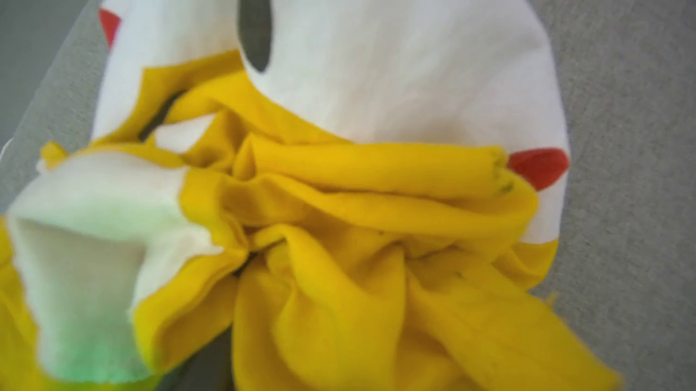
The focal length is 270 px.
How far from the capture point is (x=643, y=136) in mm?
107

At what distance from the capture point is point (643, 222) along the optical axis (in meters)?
0.103
